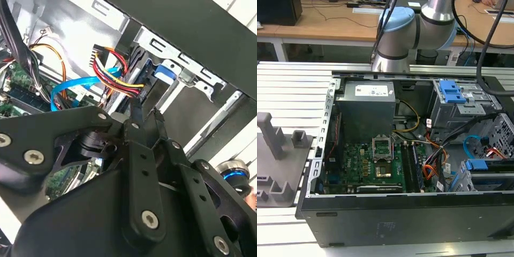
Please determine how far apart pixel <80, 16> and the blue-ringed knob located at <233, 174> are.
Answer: 38.9 cm
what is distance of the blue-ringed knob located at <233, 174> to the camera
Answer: 41.7 cm
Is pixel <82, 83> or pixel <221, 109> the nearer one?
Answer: pixel <221, 109>
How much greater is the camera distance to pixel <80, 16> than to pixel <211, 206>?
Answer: 21.6 cm
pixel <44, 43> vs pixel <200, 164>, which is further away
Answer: pixel <44, 43>
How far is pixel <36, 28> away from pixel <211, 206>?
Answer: 32.4 cm
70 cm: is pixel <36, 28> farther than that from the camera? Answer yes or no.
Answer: no
